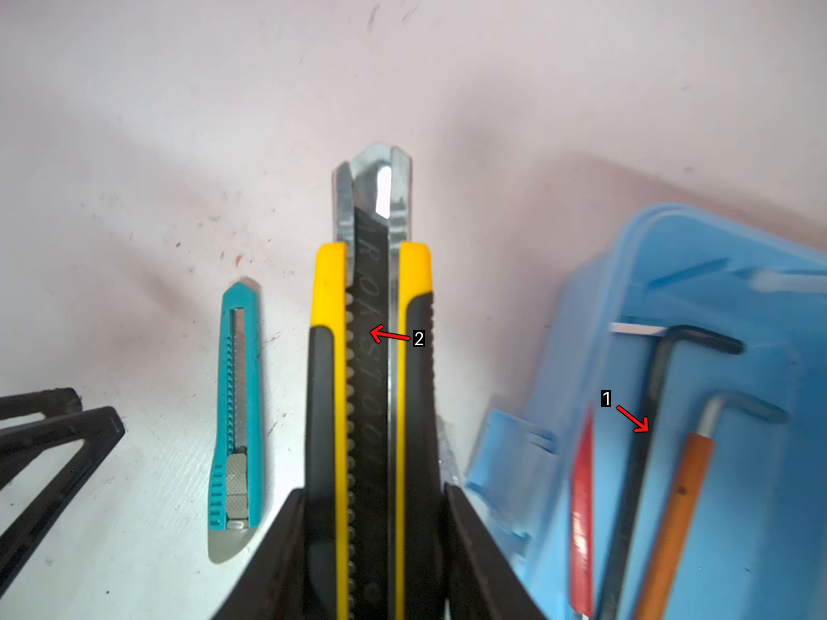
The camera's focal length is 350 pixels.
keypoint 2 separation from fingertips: 4.4 centimetres
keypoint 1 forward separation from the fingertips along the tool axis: 8.9 centimetres
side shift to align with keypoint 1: 16.5 centimetres right
